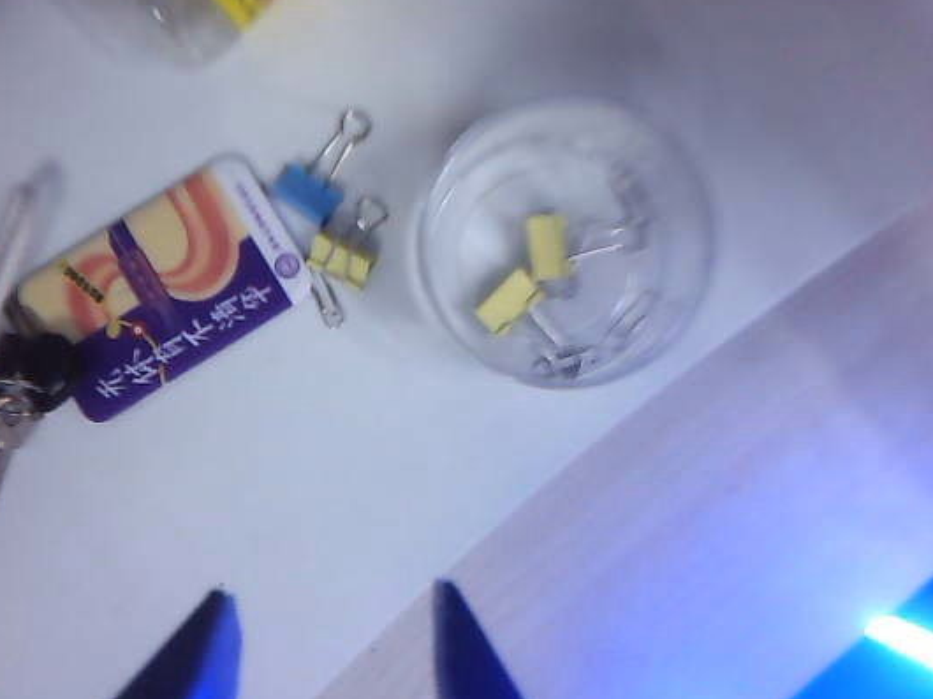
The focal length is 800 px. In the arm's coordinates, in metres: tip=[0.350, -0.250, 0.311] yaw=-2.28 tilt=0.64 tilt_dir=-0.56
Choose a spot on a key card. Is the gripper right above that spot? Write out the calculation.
Key card: pixel (162, 298)
Spot straight below the gripper: (452, 456)
Error right in the image: about -0.121 m
Error up in the image: about 0.061 m
Image right, in the arm's axes = (cos(yaw), sin(yaw)) = (cos(-2.28), sin(-2.28)) = (-0.651, -0.759)
Image up, in the arm's axes = (-sin(yaw), cos(yaw)) = (0.759, -0.651)
Move = error right * image right + error up * image up = -0.121 * (-0.651, -0.759) + 0.061 * (0.759, -0.651) = (0.125, 0.052) m
Goal = tip + move = (0.350, -0.250) + (0.125, 0.052) = (0.475, -0.198) m
Distance to move = sqrt(0.125^2 + 0.052^2) = 0.135 m
Lined up (within 0.02 m)? 0.135 >= 0.02, so no
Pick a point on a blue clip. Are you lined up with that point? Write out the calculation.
Blue clip: pixel (305, 194)
Spot straight below the gripper: (452, 456)
Error right in the image: about -0.061 m
Error up in the image: about 0.105 m
Image right, in the arm's axes = (cos(yaw), sin(yaw)) = (cos(-2.28), sin(-2.28)) = (-0.651, -0.759)
Image up, in the arm's axes = (-sin(yaw), cos(yaw)) = (0.759, -0.651)
Move = error right * image right + error up * image up = -0.061 * (-0.651, -0.759) + 0.105 * (0.759, -0.651) = (0.119, -0.022) m
Goal = tip + move = (0.350, -0.250) + (0.119, -0.022) = (0.469, -0.272) m
Distance to move = sqrt(0.119^2 + (-0.022)^2) = 0.121 m
Lined up (within 0.02 m)? 0.121 >= 0.02, so no
